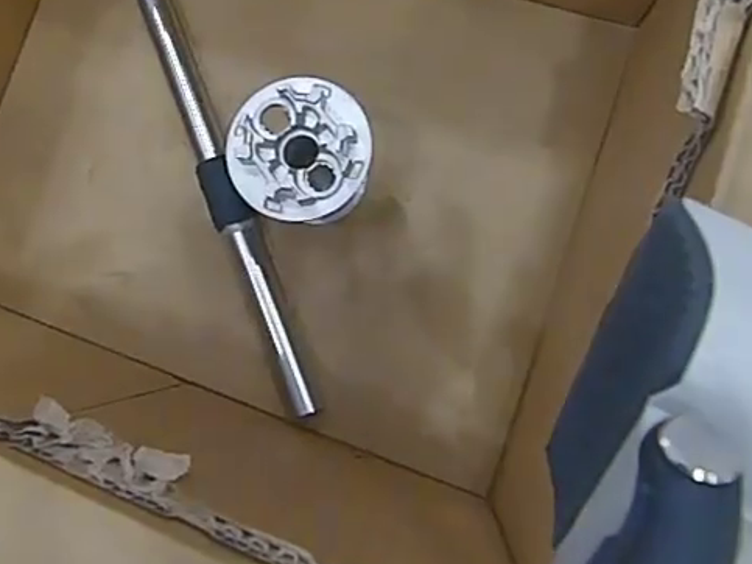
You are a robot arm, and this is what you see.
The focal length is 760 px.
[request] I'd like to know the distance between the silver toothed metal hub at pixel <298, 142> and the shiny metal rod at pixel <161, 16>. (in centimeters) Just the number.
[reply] 11.7
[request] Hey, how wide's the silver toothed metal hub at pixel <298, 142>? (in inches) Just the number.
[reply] 2.2
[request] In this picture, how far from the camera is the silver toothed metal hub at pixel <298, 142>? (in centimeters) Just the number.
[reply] 29.5
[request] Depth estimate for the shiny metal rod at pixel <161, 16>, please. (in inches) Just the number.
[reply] 14.5
